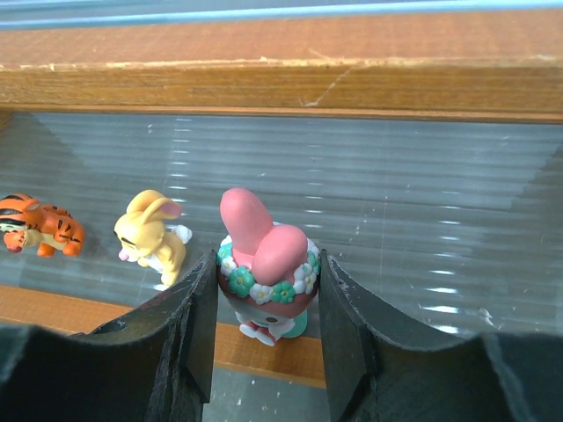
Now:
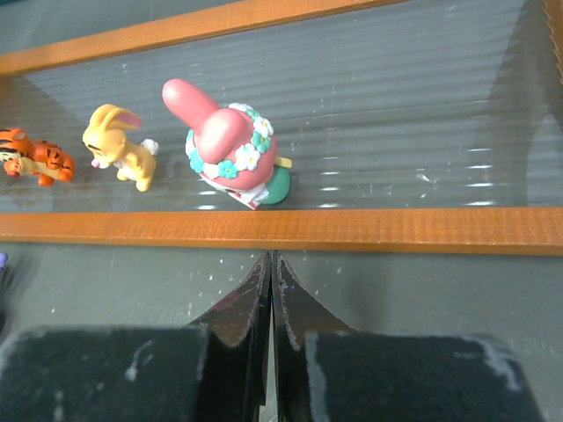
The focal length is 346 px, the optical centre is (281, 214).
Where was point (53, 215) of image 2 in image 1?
[51, 298]
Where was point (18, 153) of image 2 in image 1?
[25, 225]
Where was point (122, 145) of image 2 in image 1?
[160, 240]
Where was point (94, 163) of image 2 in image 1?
[122, 255]
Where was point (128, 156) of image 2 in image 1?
[162, 250]
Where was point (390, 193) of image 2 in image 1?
[451, 331]
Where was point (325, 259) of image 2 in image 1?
hidden
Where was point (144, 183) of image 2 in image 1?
[172, 277]
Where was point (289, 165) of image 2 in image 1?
hidden
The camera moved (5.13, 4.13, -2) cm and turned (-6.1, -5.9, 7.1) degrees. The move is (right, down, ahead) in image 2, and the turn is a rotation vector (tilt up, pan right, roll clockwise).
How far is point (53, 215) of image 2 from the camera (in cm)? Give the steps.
Match in image 1: (51, 298)
Lens distortion: small
Without the rotation = (51, 298) rotated by (6.1, 5.9, -7.1) degrees = (112, 280)
Parallax in y = 280 - 215 = 65 px
Pixels from centre = 280 - 214 = 66 px
Depth = (focal length * move down - pixels from centre * move ahead) / parallax = (346 * 4.13 - 66 * (-2)) / 65 = (1428.98 - (-132)) / 65 = 1560.98 / 65 = 24.0 cm
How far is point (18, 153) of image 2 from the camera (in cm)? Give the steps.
Match in image 1: (25, 225)
Lens distortion: small
Without the rotation = (25, 225) rotated by (6.1, 5.9, -7.1) degrees = (78, 216)
Parallax in y = 216 - 153 = 63 px
Pixels from centre = 216 - 214 = 2 px
Depth = (focal length * move down - pixels from centre * move ahead) / parallax = (346 * 4.13 - 2 * (-2)) / 63 = (1428.98 - (-4)) / 63 = 1432.98 / 63 = 22.7 cm
